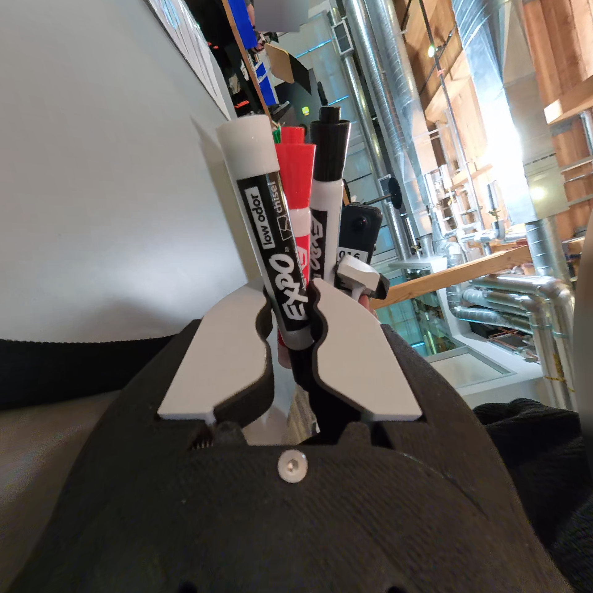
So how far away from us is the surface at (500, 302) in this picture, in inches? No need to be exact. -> 109
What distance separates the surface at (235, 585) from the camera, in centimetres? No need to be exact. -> 4
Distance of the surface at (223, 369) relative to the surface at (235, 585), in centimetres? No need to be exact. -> 5
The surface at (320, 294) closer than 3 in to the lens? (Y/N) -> N.
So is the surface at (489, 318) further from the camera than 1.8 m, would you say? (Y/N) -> Y.
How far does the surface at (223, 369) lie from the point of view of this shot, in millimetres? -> 75
